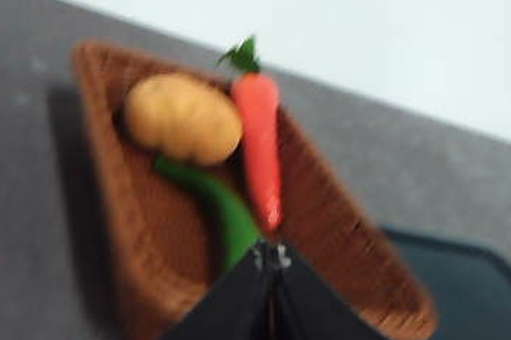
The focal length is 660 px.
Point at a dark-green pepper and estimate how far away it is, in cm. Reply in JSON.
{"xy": [219, 206], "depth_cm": 44.4}
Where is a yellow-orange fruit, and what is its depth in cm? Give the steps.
Pixel: (180, 116)
Endpoints: (126, 94), (239, 142)
Apparent size = √((239 − 126)² + (142 − 94)²) = 123 px
True size ≈ 9.3 cm
Distance from the camera = focal length × true size ÷ apparent size = 660 × 9.3 ÷ 123 = 49.9 cm
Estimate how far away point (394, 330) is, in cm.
35.5
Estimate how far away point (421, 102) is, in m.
1.029
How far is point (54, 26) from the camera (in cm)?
66.8
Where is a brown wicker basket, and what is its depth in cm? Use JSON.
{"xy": [335, 232], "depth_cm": 45.8}
